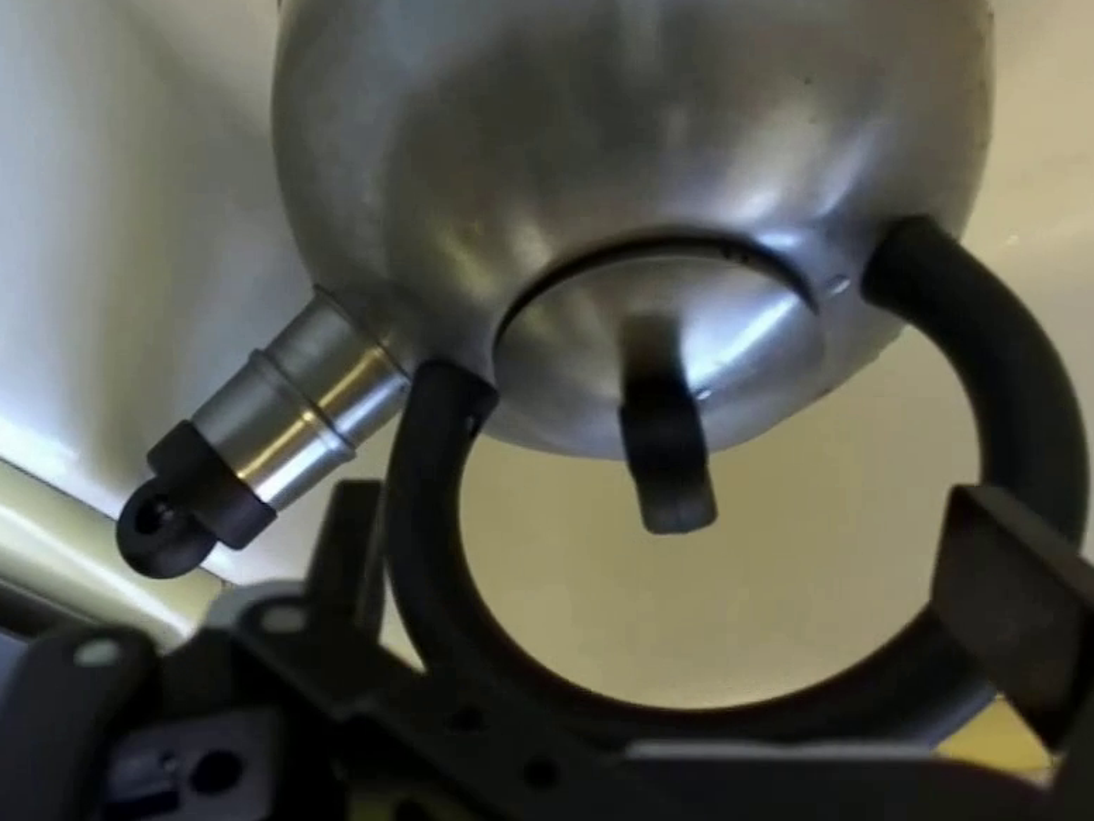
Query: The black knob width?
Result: 1.7 cm
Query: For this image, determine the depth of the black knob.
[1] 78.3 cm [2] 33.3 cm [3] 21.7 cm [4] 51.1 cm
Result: 3
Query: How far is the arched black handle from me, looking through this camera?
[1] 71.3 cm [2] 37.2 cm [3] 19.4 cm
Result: 3
